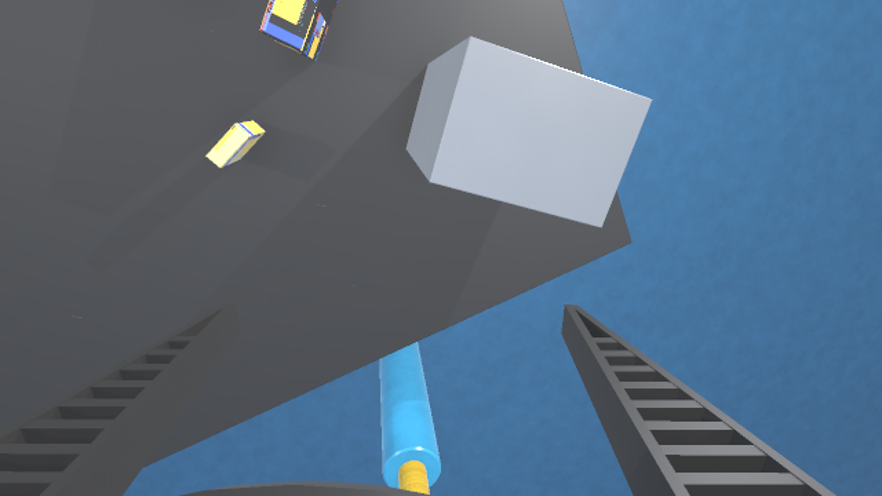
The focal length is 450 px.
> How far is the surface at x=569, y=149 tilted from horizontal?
0 deg.
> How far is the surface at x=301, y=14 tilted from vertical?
90 deg.
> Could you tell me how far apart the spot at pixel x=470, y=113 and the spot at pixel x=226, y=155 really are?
28 cm.
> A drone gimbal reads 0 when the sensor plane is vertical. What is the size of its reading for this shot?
70 deg.
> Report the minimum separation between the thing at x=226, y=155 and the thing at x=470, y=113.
16 cm.
